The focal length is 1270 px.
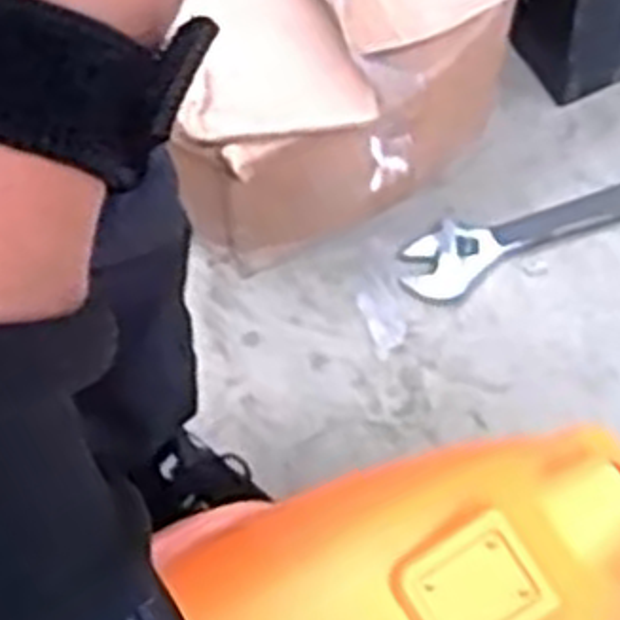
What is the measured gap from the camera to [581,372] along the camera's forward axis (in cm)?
107.2

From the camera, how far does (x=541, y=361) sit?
1.080 meters

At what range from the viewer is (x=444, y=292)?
1.110m

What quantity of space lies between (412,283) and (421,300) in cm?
1.8

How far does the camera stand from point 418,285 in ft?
3.655

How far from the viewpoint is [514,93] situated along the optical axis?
1205mm

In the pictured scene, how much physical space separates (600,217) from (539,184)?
6.1 cm

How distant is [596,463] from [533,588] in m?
0.101

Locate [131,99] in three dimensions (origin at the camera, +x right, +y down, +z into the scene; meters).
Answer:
(-0.027, -0.031, 0.187)

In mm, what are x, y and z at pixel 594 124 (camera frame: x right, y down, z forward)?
(264, -173, 1177)

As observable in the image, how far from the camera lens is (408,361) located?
1.087m

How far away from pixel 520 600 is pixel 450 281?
1.775 feet

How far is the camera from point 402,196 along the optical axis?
1142mm

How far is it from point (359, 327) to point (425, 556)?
1.697ft

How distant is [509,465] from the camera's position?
67.1 centimetres

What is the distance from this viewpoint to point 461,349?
1090mm

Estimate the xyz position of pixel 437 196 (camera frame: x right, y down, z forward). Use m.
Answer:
(0.114, -0.103, 1.143)
